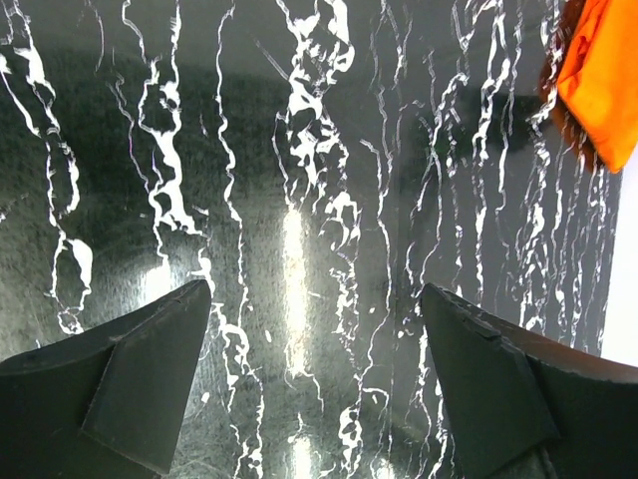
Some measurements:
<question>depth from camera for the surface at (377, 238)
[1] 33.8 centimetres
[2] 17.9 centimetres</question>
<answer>[1] 33.8 centimetres</answer>
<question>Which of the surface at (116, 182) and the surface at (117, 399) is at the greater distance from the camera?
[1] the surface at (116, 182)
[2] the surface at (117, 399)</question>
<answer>[1] the surface at (116, 182)</answer>
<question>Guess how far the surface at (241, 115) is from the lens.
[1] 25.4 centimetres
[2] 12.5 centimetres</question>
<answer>[1] 25.4 centimetres</answer>
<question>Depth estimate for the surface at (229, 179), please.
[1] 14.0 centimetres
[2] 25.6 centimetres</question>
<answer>[2] 25.6 centimetres</answer>
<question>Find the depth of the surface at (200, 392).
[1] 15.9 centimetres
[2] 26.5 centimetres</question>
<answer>[2] 26.5 centimetres</answer>
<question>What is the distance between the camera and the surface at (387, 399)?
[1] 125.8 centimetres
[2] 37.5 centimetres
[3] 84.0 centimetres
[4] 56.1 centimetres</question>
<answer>[2] 37.5 centimetres</answer>
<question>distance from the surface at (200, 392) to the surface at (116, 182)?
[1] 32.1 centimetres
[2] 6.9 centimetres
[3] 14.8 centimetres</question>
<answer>[3] 14.8 centimetres</answer>
